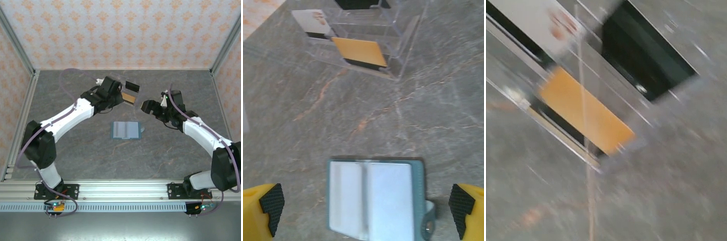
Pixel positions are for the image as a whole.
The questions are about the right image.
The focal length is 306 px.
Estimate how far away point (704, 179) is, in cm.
36.4
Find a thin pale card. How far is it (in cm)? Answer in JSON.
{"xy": [585, 146], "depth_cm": 28.8}
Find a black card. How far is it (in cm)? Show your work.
Pixel: (646, 53)
Endpoints: (607, 19), (672, 88)
Size in pixels = √((672 − 607)² + (88 − 19)²) = 95 px
Physical size ≈ 7.8 cm
Depth = focal length × physical size / size in pixels = 306 × 7.8 / 95 = 25.1 cm
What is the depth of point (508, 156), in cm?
26.4
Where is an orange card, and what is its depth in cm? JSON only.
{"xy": [585, 111], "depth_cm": 26.3}
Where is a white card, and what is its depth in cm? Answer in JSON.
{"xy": [518, 2], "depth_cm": 23.0}
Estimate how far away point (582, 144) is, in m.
0.29
